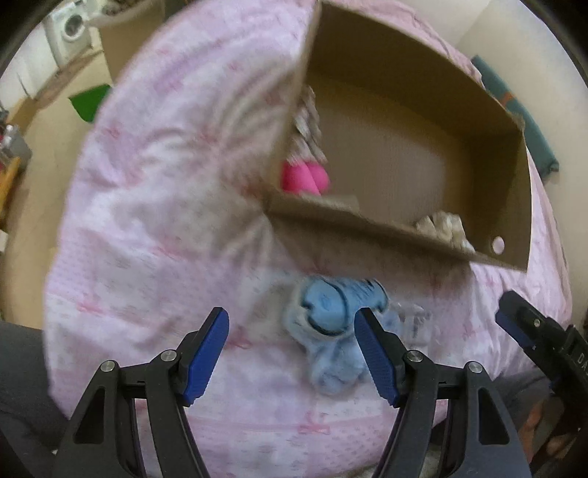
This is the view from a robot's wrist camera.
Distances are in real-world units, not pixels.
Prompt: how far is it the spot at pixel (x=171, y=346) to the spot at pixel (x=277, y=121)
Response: ~233 mm

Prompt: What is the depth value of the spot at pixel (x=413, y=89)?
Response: ~178 mm

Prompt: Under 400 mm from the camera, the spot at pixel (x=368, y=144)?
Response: yes

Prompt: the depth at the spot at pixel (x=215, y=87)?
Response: ~204 mm

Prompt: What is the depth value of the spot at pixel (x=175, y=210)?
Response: ~157 mm

